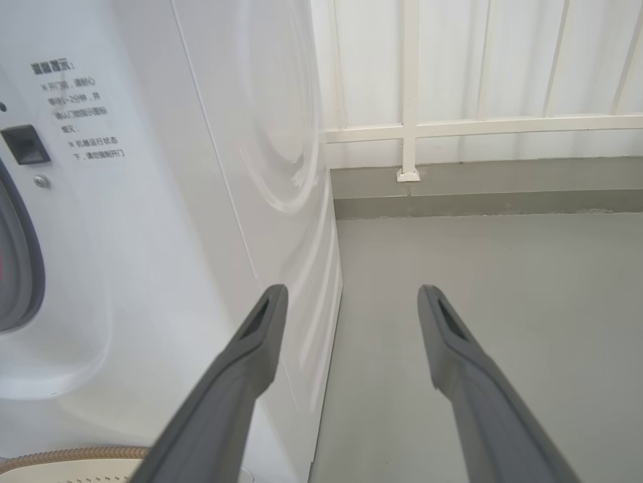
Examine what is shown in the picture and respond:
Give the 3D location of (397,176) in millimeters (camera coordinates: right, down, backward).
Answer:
(264, -227, -1155)

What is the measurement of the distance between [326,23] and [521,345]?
103.3 cm

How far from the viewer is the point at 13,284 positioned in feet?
0.887

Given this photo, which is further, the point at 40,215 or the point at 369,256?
the point at 369,256

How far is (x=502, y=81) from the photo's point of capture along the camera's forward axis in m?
1.039

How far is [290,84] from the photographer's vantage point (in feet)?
1.293

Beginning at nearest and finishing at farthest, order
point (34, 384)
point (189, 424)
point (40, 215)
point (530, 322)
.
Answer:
point (189, 424) < point (40, 215) < point (34, 384) < point (530, 322)

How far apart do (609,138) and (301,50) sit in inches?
47.73

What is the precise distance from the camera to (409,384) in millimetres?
552

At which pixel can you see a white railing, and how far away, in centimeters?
(517, 125), 102.7 centimeters

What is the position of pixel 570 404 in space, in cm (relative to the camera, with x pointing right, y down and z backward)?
(40.1, 26.1, -47.6)

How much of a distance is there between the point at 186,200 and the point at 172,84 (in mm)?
59

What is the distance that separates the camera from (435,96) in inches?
43.41

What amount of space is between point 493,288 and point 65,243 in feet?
2.527

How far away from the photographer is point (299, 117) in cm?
43.4

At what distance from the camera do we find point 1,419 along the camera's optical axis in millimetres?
394

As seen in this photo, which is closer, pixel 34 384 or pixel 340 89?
pixel 34 384

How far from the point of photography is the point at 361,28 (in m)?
1.042
